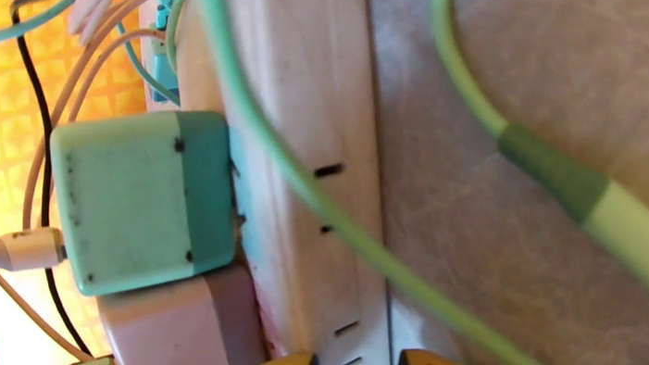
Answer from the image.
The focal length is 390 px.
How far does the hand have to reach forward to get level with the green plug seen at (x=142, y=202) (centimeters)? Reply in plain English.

The remaining forward travel before the fingers are even with the green plug seen at (x=142, y=202) is 0.6 centimeters.

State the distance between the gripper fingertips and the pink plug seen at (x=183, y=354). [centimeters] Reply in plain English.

The pink plug seen at (x=183, y=354) lies roughly 4.8 centimeters from the fingertips.

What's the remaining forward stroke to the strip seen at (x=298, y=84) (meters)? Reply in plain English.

Measured along the approach axis, the fingertips are short of the strip seen at (x=298, y=84) by 0.018 meters.

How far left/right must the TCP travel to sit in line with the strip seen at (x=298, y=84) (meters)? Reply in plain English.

Relative to the jaws, the side-to-side position of the strip seen at (x=298, y=84) is 0.014 meters left.

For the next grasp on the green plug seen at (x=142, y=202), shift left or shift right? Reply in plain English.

Relative to the gripper, the green plug seen at (x=142, y=202) is on the left.

